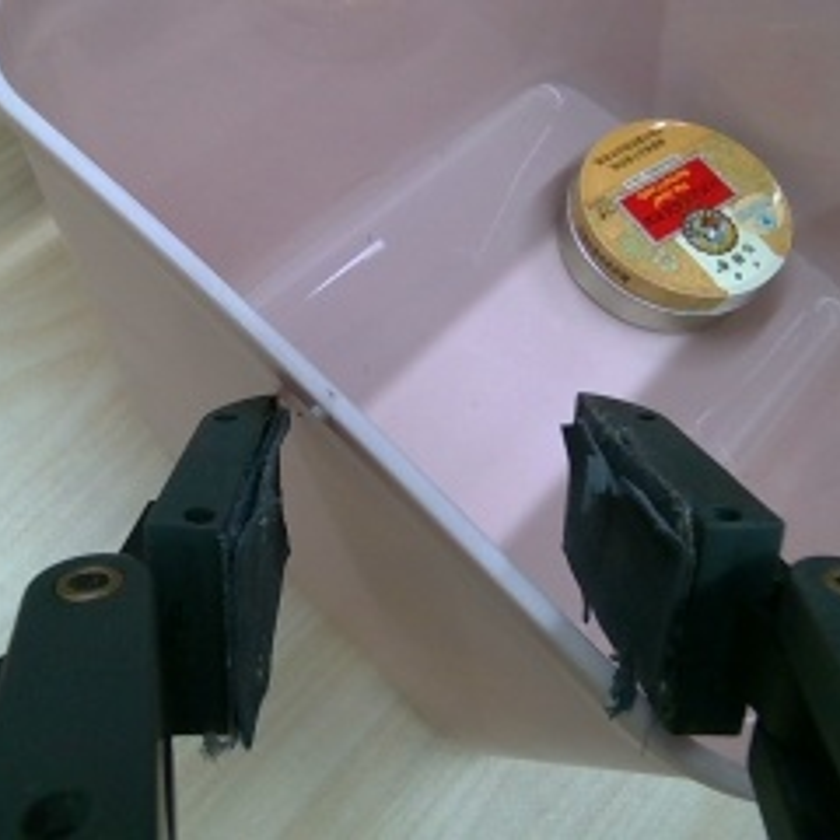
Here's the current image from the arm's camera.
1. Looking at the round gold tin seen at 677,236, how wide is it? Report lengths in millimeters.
65 mm
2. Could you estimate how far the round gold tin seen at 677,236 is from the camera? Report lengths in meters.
0.230 m
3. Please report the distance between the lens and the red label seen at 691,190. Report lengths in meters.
0.237 m
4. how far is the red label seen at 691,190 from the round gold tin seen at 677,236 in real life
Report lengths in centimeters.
1.9 cm
